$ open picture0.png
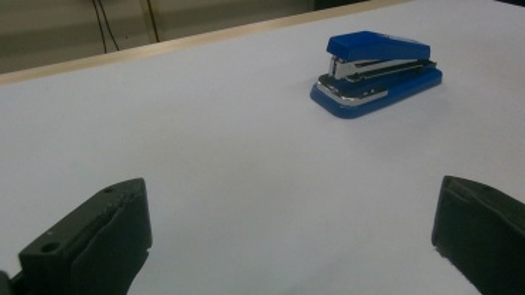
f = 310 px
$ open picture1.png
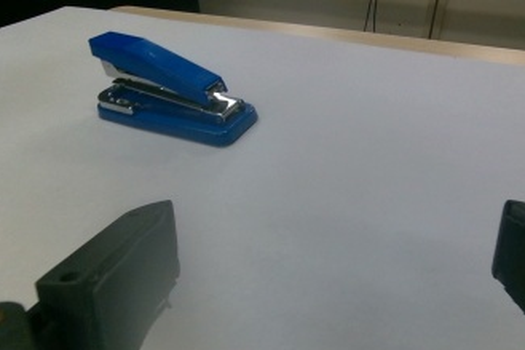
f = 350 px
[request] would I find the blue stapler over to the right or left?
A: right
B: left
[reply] B
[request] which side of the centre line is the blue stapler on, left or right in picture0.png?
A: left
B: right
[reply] B
